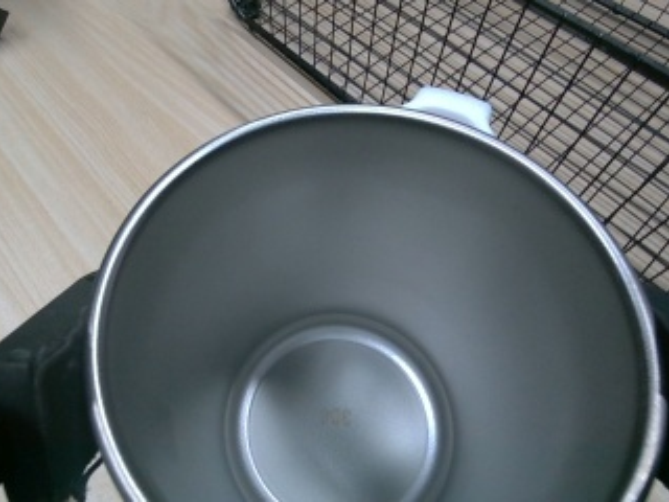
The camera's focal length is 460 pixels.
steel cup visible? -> yes
